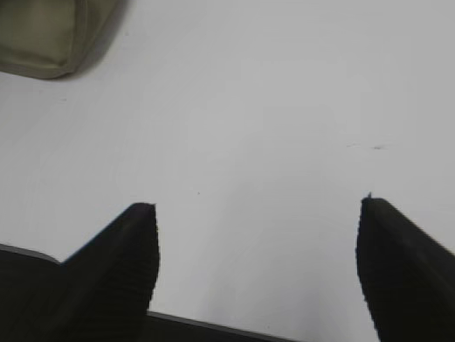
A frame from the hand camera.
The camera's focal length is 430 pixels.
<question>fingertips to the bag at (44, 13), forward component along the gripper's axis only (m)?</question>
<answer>About 0.307 metres, forward only.</answer>
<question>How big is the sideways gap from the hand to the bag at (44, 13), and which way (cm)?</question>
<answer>Around 18.7 centimetres to the left.</answer>
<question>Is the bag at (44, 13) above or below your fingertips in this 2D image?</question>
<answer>In the 2D image, the bag at (44, 13) is above the fingertips.</answer>
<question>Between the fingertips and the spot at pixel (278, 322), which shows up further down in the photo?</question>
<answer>In the photo, the spot at pixel (278, 322) appears further down.</answer>
